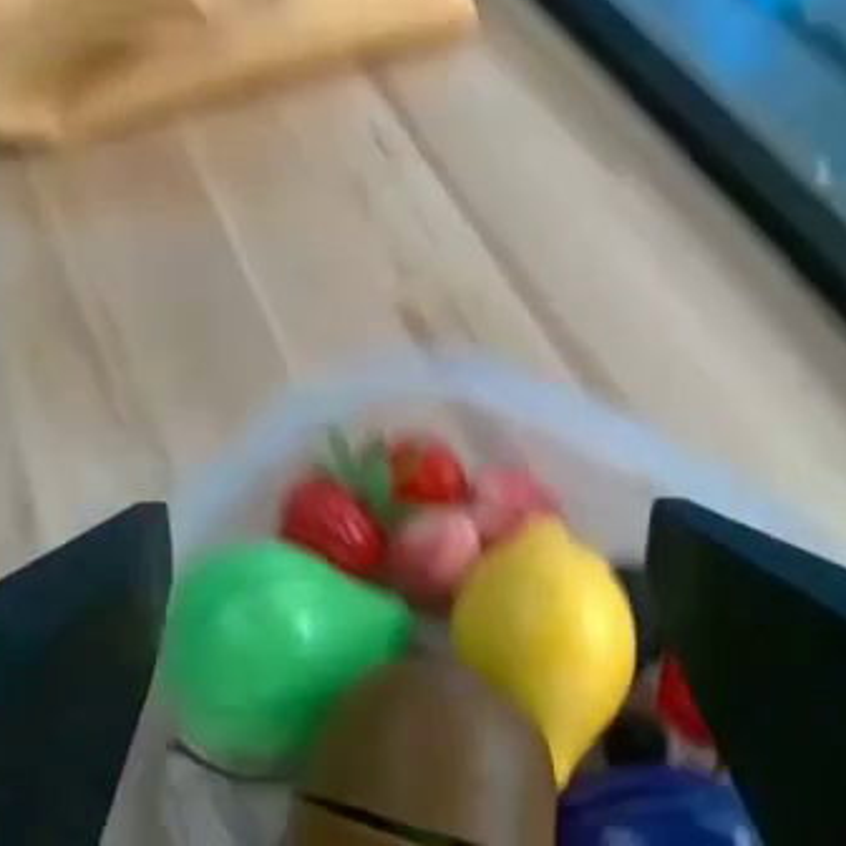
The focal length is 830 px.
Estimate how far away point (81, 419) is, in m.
0.28
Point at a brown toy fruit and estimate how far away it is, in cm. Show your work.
Location: (431, 756)
Opposite edges: (313, 751), (547, 751)
Size in the image = 547 − 313 = 234 px
True size ≈ 4.5 cm
Distance = focal length × true size ÷ size in the image = 830 × 4.5 ÷ 234 = 16.0 cm
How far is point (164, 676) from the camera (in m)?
0.19
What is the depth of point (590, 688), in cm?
18.5
